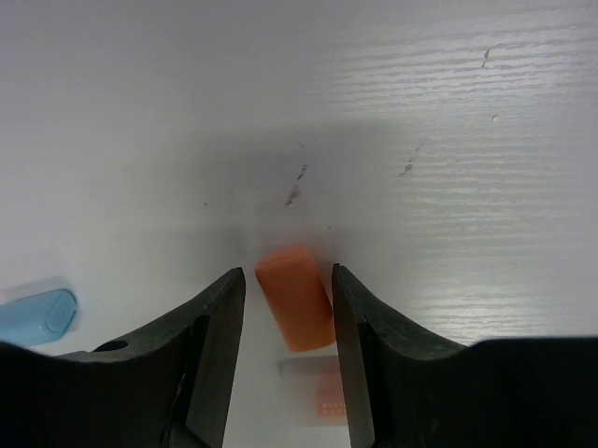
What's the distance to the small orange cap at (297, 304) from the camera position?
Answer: 14.4 centimeters
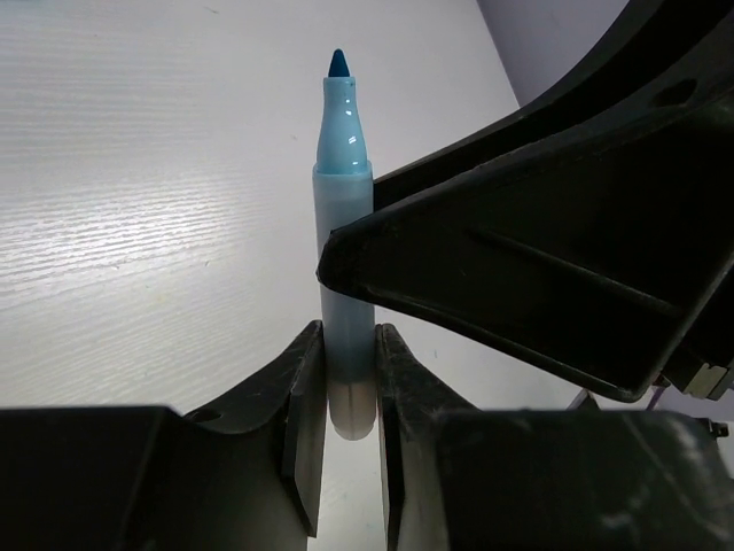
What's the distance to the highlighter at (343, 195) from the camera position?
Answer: 10.4 centimeters
